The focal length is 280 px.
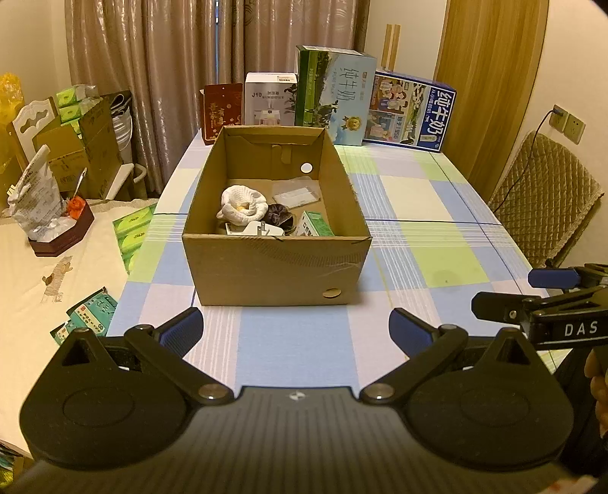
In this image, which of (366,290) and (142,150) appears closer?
(366,290)

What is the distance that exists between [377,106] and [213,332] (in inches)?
28.47

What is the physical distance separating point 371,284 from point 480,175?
0.970 meters

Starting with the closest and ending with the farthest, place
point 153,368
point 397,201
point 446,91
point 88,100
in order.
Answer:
point 153,368 → point 397,201 → point 446,91 → point 88,100

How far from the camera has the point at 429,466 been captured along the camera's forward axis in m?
0.035

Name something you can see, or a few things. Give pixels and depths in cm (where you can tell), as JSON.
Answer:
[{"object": "foil bag", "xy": [36, 201]}, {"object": "clear packet", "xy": [297, 196]}, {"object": "padded chair", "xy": [543, 205]}, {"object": "white plug adapter", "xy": [258, 230]}, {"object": "open cardboard box", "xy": [276, 266], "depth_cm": 32.1}, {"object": "green-and-white carton", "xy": [314, 225], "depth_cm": 41.6}]

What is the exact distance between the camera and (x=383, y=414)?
5.1 centimetres

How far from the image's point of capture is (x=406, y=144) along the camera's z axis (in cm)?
80.6

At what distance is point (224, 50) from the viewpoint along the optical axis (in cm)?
123.8

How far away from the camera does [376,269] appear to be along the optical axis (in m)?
0.445

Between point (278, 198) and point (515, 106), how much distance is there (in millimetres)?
1046

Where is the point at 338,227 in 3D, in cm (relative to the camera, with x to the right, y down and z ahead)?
(6.6, -2.0, 45.1)

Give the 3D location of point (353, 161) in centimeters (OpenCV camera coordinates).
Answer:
(14.9, -20.7, 71.1)

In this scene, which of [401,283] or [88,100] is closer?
[401,283]

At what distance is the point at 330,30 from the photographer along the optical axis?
1265 millimetres

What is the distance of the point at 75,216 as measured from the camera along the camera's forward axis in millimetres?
795

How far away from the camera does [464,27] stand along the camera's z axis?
0.592 m

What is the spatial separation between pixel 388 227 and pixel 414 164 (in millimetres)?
323
